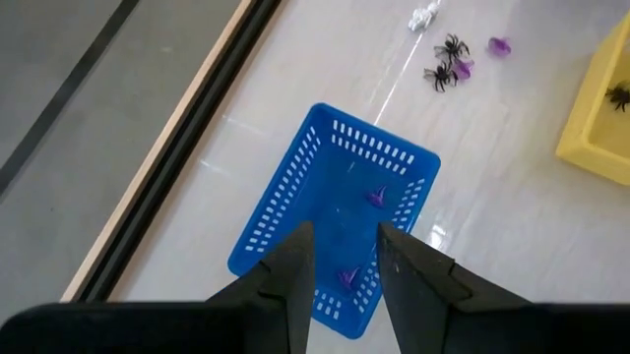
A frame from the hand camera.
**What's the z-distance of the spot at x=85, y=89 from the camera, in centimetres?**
around 131.4 centimetres

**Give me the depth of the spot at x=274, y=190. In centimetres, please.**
around 25.7 centimetres

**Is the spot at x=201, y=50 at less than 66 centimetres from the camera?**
nope

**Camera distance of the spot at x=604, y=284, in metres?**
around 0.272 metres

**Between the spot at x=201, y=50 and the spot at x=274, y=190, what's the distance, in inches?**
around 49.4 inches

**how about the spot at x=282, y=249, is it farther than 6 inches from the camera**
nope

